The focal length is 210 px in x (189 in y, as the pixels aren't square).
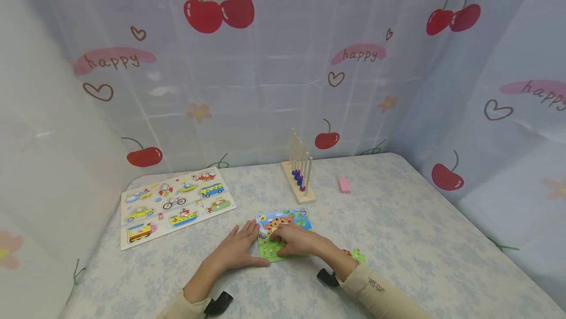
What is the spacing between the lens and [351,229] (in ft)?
1.887

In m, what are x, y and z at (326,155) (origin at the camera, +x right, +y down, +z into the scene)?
(0.179, -0.015, 0.838)

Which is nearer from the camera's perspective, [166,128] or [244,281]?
[244,281]

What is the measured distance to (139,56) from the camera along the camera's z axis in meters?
0.492

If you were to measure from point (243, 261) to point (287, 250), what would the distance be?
101mm

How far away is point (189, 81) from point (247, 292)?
0.579 meters

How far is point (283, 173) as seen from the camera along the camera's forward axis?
73.8 centimetres

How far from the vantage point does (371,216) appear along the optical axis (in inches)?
24.04

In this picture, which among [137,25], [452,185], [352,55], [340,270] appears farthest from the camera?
[452,185]

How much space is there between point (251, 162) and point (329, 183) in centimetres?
29.0

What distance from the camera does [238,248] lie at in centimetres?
46.8

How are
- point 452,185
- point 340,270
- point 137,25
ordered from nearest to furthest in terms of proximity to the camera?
point 340,270 → point 137,25 → point 452,185

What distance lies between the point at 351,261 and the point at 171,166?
643 mm

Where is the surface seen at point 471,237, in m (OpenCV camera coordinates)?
(0.493, 0.224, 0.546)

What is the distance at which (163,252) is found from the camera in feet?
1.692

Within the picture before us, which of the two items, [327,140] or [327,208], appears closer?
[327,208]

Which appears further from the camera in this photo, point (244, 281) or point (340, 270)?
point (244, 281)

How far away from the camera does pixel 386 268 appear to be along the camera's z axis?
491 mm

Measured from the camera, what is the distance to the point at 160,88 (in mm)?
555

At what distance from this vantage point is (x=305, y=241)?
17.42 inches

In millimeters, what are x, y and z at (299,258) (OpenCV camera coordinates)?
(45, 266, 511)

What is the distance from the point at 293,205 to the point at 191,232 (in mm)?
291

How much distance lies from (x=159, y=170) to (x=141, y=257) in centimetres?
32.8
